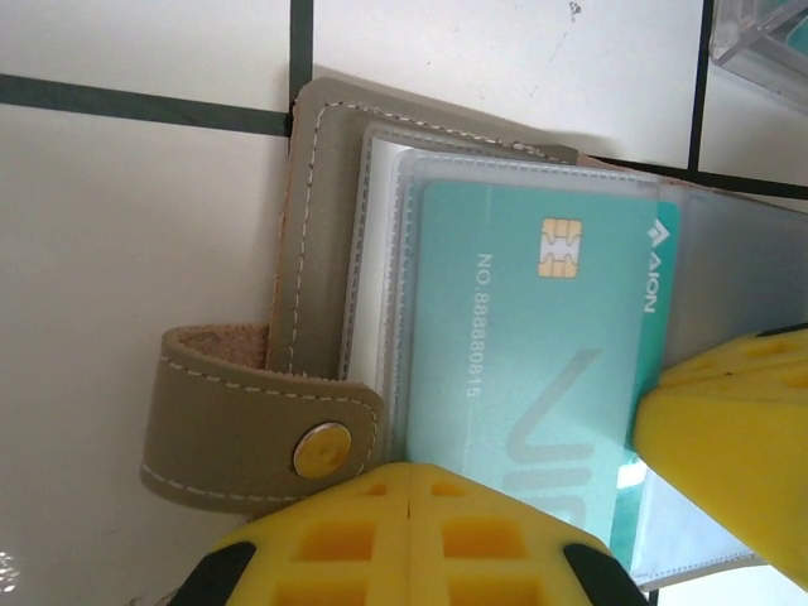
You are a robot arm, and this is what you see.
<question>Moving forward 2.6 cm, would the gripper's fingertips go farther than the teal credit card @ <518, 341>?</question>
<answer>Yes.</answer>
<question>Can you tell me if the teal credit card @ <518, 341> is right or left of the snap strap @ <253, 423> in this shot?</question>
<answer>Right.</answer>
